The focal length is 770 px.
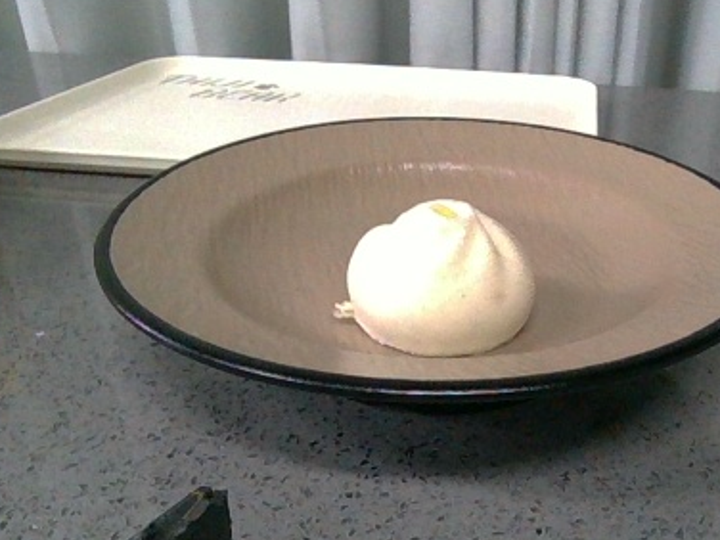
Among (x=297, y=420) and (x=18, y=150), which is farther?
(x=18, y=150)

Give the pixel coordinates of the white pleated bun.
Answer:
[439, 274]

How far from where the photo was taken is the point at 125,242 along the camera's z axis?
0.250 meters

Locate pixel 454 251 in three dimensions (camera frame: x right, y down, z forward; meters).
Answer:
(0.027, -0.005, 0.216)

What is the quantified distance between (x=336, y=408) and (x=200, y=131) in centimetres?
35.6

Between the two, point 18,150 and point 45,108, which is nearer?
point 18,150

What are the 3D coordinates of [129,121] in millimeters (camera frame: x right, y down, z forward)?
(-162, -104, 582)

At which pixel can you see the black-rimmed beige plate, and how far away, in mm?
[653, 238], 269 mm

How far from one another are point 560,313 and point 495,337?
0.157 feet

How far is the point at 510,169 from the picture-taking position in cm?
33.3

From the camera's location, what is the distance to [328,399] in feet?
0.821

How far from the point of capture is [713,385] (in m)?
0.244

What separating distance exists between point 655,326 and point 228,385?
0.461 feet

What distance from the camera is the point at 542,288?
27.2 centimetres

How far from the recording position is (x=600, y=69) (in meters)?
0.660

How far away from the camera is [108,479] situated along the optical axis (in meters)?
0.221

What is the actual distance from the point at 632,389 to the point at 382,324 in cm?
9.0

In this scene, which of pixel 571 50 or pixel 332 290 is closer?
pixel 332 290

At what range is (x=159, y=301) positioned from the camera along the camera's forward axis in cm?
21.6
